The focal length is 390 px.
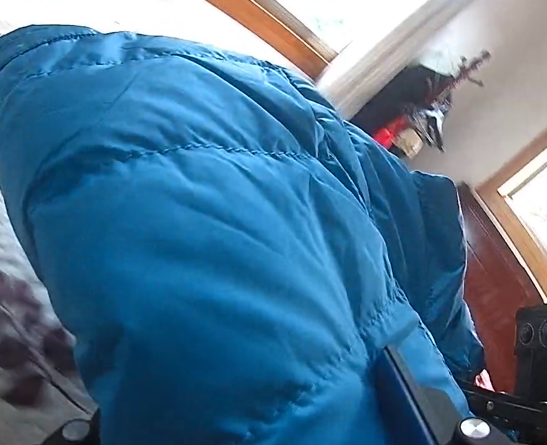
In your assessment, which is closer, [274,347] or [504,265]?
[274,347]

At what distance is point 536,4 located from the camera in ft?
6.099

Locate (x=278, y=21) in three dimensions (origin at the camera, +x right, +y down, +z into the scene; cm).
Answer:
(2.5, -109.0, 188.4)

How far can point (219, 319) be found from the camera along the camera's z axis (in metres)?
0.079

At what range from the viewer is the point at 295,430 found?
0.250ft

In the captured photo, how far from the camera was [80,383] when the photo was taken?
0.190 m

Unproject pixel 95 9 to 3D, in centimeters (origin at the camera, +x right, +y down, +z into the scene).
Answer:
(-36.1, -44.6, 64.1)

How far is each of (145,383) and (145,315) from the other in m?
0.014

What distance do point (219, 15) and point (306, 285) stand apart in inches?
76.65

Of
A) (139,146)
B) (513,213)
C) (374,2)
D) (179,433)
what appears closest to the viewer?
(179,433)

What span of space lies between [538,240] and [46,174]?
2.786 m

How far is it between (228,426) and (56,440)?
0.041 metres

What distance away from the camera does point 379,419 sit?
3.54 inches

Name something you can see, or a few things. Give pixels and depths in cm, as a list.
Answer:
- blue puffer jacket [212, 256]: 8.5 cm
- dark cabinet [493, 263]: 224.8 cm

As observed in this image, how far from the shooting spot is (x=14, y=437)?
13.9 cm

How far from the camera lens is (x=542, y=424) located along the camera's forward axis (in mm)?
129

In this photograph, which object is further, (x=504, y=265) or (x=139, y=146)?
(x=504, y=265)

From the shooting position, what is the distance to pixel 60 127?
9.5 cm
